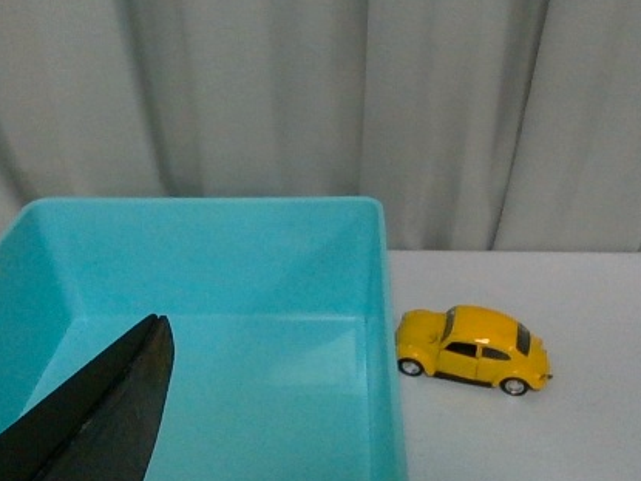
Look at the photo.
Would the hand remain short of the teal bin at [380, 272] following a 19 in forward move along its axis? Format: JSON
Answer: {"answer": false}
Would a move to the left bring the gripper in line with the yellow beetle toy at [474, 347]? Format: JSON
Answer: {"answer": false}
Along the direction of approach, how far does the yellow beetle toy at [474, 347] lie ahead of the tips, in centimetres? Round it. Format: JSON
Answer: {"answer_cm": 22}
